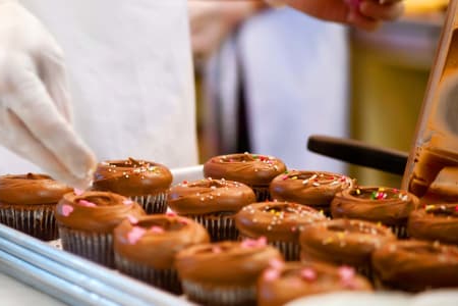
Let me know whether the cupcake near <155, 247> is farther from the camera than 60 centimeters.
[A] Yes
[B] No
A
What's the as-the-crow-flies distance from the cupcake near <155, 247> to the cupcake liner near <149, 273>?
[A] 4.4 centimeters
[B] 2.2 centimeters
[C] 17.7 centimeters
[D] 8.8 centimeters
B
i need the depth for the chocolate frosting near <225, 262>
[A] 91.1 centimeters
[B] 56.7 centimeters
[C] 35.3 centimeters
A
